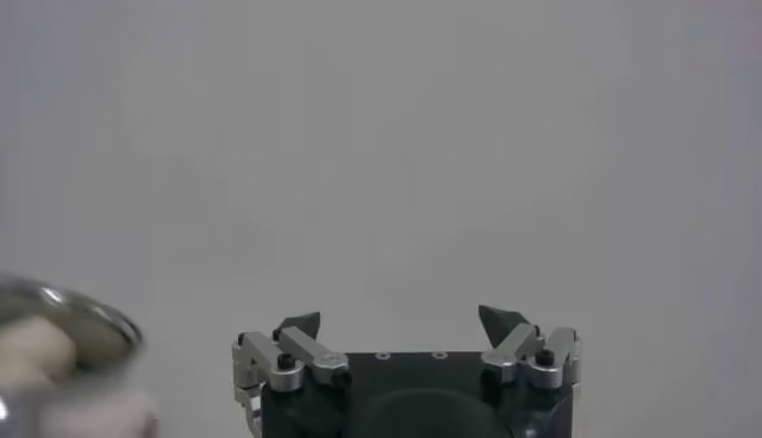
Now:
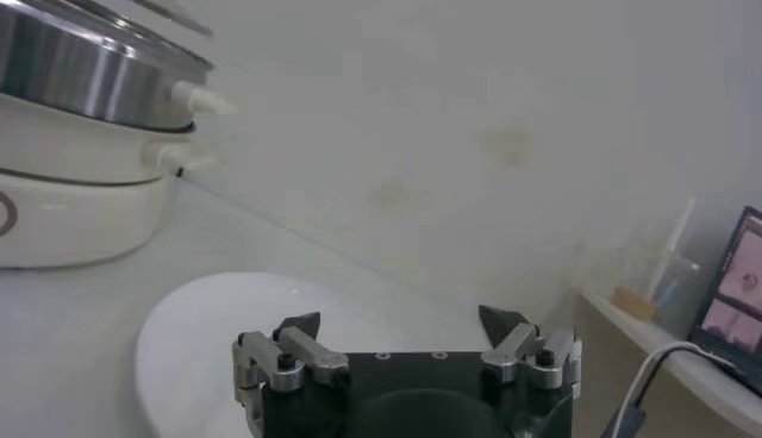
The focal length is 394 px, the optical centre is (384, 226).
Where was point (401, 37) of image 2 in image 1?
[383, 249]
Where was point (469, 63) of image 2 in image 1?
[463, 265]
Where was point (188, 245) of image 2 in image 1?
out of view
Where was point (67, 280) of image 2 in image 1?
out of view
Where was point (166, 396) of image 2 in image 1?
out of view
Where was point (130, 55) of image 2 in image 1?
out of view
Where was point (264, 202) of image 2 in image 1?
out of view
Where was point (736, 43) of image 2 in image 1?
out of view
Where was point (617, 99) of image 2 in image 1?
[652, 278]
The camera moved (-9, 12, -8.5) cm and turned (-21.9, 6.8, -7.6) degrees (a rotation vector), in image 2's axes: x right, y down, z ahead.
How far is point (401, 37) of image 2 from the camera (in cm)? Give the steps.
Same point in image 1: (383, 249)
Lens distortion: small
Corrected for the turn = (383, 249) rotated by (21.9, -6.8, 7.6) degrees = (342, 90)
Disparity in x = 342 - 401 = -59 px
Pixels from centre = 342 - 384 = -42 px
Depth = (focal length * move right - pixels from centre * move ahead) / disparity = (394 * (-9) - (-42) * (-8.5)) / (-59) = (-3546 - 357) / (-59) = -3903 / (-59) = 66.2 cm
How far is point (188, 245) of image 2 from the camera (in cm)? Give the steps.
Same point in image 1: out of view, so can't triangulate
Depth: about 50.6 cm
